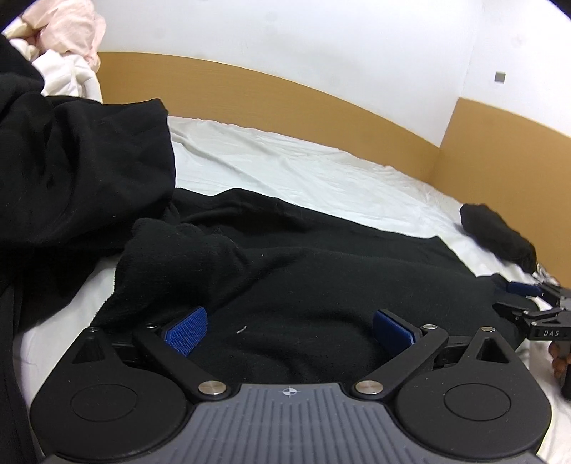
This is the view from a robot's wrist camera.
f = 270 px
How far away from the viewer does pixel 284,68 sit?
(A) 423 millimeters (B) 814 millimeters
(B) 814 millimeters
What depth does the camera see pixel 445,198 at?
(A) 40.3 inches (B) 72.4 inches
(A) 40.3 inches
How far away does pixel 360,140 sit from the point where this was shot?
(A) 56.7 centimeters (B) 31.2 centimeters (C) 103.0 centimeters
(C) 103.0 centimeters
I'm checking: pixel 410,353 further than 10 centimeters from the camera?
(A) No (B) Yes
(A) No
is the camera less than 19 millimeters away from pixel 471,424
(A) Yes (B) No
(B) No
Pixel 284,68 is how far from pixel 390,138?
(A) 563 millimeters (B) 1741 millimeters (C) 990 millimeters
(A) 563 millimeters
